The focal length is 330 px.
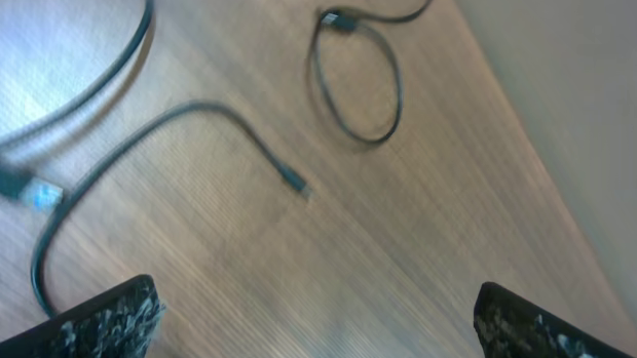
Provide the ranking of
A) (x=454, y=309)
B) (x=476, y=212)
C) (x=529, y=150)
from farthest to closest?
(x=529, y=150), (x=476, y=212), (x=454, y=309)

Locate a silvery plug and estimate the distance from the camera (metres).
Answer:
(38,194), 0.160 metres

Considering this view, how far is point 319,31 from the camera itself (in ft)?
0.822

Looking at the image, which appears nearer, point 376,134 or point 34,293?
point 34,293

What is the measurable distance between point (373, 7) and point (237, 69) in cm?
14.0

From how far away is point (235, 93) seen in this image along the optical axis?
214 millimetres

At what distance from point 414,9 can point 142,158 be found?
26.6cm

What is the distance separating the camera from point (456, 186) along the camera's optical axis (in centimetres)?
31.1

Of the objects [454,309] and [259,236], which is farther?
[454,309]

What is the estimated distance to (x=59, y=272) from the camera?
16.1cm

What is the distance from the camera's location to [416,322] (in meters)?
0.270

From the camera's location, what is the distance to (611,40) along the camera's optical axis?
28.2 cm

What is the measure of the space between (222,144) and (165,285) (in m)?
0.087

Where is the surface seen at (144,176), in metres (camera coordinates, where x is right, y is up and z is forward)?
(-0.096, 0.001, 0.183)

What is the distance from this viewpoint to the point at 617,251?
16.41 inches

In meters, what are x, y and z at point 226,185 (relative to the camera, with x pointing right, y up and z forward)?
(-0.056, -0.004, 0.205)

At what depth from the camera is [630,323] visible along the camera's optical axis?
463mm

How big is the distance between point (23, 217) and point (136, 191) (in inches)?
1.90
